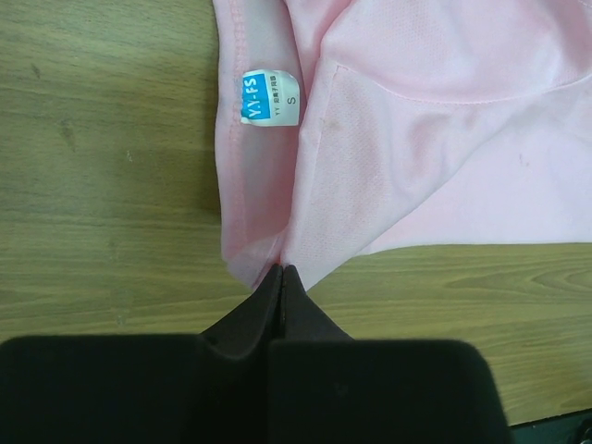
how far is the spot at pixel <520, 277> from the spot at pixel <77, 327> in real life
33.1 cm
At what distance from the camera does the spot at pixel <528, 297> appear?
32.3 cm
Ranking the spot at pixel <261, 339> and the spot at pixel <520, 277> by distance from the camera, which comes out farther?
the spot at pixel <520, 277>
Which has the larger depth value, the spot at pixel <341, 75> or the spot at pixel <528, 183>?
the spot at pixel <528, 183>
